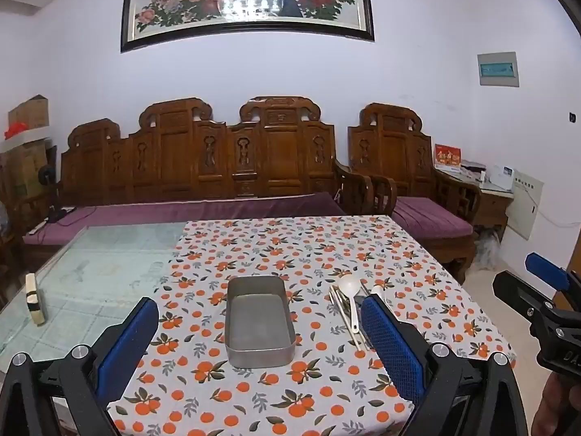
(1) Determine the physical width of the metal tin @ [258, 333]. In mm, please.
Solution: 135
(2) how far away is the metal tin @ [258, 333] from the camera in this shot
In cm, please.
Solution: 46.2
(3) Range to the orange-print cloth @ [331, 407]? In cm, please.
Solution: 30.7
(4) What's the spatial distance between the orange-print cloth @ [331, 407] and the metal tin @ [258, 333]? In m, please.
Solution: 0.205
